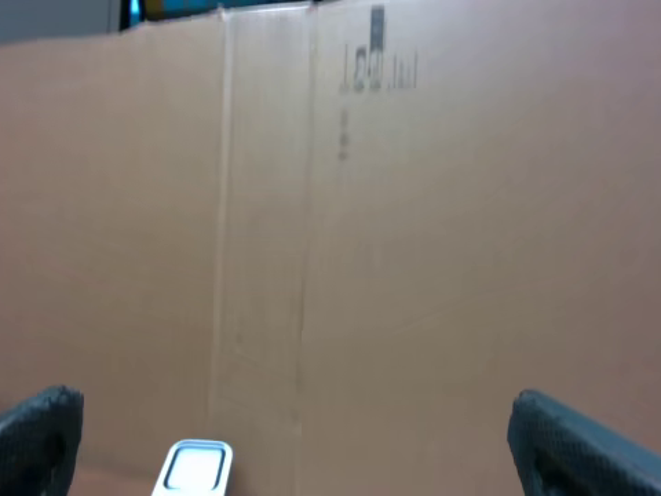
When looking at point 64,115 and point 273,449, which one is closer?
point 273,449

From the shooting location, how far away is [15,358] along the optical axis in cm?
76.8

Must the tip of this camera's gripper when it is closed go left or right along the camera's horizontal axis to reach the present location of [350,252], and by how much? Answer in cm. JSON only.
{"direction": "right", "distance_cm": 3.5}

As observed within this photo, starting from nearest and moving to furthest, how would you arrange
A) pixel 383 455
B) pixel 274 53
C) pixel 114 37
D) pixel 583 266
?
pixel 583 266, pixel 383 455, pixel 274 53, pixel 114 37

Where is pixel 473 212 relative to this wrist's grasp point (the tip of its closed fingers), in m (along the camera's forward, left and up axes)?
(0.517, -0.196, 0.081)

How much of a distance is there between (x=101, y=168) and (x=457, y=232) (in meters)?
0.589

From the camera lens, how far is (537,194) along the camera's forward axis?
59.6 centimetres

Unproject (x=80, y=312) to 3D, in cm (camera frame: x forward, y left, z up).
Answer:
(74.0, 43.2, -11.1)

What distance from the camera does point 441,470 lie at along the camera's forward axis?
2.010 feet

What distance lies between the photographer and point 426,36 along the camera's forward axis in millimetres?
631

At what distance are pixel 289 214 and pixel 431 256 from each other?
21.2 centimetres

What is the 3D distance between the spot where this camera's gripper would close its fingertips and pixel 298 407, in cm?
59.7

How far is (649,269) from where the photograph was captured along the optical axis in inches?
22.39

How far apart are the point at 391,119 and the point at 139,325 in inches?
20.15

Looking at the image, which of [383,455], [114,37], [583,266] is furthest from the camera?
[114,37]

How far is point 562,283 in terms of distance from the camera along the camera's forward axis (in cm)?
58.8

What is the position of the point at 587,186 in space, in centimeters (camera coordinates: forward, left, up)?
(58.5, -32.3, 7.7)

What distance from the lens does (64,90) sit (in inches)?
29.90

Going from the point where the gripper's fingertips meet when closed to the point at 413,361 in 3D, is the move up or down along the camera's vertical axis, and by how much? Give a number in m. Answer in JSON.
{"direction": "down", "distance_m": 0.122}

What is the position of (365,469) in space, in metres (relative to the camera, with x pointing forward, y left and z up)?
(0.633, -0.049, -0.312)

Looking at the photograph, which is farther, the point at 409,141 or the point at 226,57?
the point at 226,57

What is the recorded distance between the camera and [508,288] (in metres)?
0.601

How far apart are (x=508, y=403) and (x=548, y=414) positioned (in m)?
0.574

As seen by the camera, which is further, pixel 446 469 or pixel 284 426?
pixel 284 426

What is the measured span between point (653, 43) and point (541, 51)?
0.124 meters

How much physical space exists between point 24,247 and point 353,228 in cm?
60.4

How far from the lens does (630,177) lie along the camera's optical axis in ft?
1.888
